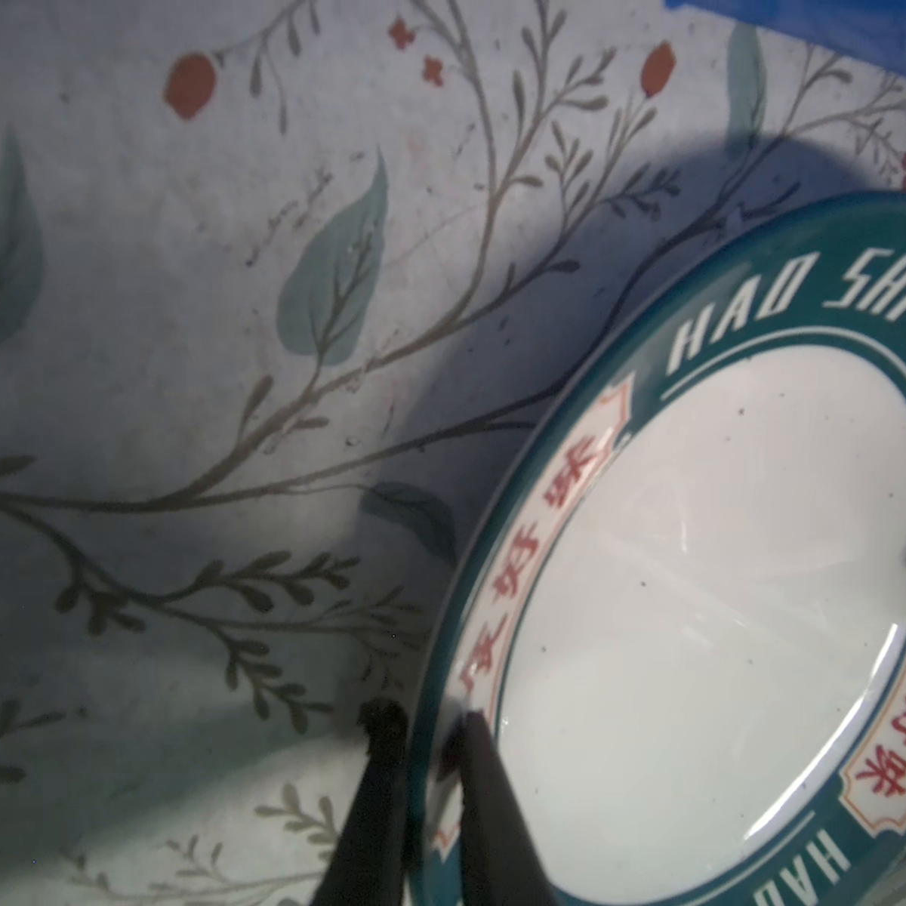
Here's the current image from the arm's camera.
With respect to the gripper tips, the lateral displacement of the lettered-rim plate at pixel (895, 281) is ten centimetres right.
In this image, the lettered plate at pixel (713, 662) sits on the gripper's right.
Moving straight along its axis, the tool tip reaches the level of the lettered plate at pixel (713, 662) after three centimetres.
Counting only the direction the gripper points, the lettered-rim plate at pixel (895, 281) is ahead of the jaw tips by five centimetres.
